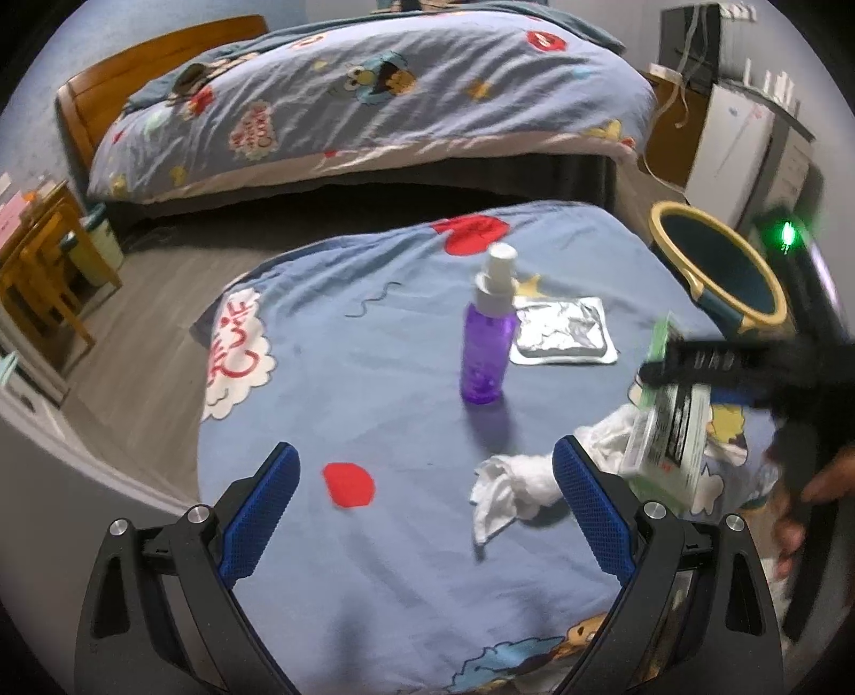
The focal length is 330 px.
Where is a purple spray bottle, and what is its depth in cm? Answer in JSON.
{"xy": [491, 324], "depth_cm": 17.9}
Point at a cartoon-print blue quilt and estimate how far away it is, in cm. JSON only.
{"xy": [372, 592], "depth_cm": 16.0}
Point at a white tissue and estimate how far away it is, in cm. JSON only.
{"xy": [512, 488], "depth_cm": 18.2}
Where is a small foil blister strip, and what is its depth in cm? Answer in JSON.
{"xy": [556, 331], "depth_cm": 26.7}
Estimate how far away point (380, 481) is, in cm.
20.7
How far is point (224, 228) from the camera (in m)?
0.869
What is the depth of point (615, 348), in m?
0.264
